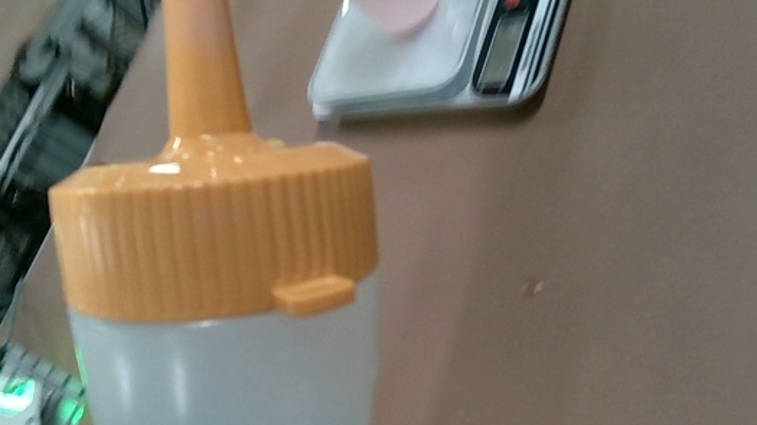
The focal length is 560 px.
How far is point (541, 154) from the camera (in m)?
0.361
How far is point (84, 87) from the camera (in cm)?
145.2
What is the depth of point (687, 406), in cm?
25.8
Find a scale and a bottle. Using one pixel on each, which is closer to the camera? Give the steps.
Scale: pixel (482, 52), depth ≈ 40.1 cm
Bottle: pixel (219, 260), depth ≈ 8.1 cm
Compare the depths: 8.1 < 40.1
Closer to the camera: bottle
